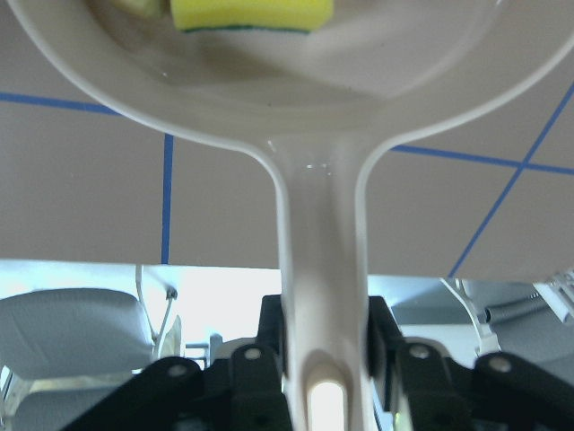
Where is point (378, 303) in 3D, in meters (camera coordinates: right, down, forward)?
(0.029, 0.031, 0.148)

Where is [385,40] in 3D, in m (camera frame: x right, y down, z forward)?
(0.041, -0.079, 0.191)

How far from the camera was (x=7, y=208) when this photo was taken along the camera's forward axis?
51.2cm

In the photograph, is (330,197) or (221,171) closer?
(330,197)

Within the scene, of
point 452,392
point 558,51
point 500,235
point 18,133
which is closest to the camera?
point 452,392

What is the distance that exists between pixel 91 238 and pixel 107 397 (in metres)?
0.519

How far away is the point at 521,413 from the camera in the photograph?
96mm

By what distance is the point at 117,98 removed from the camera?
14.7cm

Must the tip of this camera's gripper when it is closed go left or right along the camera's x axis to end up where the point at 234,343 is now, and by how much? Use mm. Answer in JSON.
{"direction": "left", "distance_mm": 28}

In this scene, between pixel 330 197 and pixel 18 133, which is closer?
pixel 330 197

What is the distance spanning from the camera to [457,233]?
64.5cm

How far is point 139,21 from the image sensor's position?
18.2 centimetres

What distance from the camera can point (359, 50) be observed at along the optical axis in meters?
0.192

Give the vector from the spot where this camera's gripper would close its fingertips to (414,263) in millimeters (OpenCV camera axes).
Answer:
(182, 40, 516)

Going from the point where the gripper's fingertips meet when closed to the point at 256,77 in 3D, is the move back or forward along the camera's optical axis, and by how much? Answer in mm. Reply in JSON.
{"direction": "forward", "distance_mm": 35}

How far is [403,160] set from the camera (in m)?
0.540

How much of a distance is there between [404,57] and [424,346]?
13.3 cm

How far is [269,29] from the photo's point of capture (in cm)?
18.6

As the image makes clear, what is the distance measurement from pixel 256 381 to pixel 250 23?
14.8 centimetres

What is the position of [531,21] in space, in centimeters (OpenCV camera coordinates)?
(9.1, -7.4, 16.0)

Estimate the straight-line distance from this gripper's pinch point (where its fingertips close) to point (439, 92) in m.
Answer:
0.101

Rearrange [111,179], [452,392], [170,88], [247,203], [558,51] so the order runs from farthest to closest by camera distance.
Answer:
[247,203], [111,179], [170,88], [558,51], [452,392]

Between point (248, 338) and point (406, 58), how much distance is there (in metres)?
0.141

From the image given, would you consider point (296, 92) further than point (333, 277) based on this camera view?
Yes

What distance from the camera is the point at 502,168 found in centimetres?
56.8

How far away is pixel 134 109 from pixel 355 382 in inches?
4.76

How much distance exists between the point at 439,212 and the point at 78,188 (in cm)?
48.3
